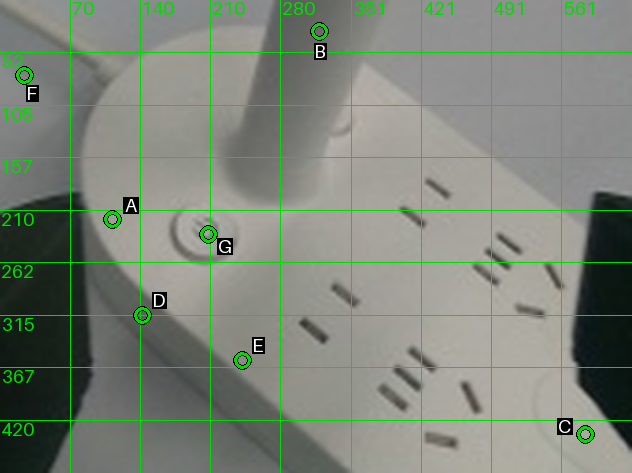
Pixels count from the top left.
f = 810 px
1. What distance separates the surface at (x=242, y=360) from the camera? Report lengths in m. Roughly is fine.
0.19
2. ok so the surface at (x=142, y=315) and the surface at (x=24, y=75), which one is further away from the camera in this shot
surface at (x=24, y=75)
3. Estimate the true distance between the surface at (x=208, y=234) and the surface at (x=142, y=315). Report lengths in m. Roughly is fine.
0.03
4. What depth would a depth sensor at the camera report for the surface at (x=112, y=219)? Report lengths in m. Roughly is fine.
0.20
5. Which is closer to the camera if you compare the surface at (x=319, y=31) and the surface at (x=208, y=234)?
surface at (x=319, y=31)
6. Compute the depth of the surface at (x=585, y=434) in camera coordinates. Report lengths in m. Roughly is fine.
0.20
